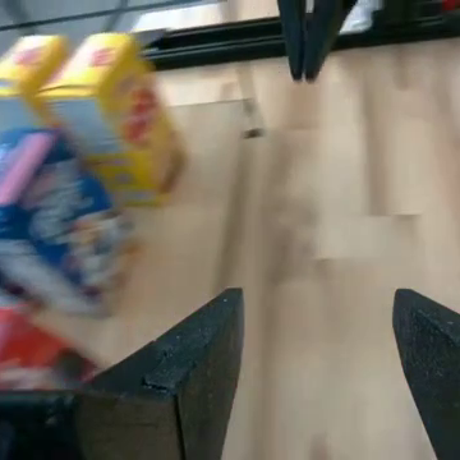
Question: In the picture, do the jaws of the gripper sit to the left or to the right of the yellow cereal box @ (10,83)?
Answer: right

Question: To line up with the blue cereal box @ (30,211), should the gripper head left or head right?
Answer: left

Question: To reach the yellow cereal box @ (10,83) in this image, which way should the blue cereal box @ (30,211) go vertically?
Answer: up

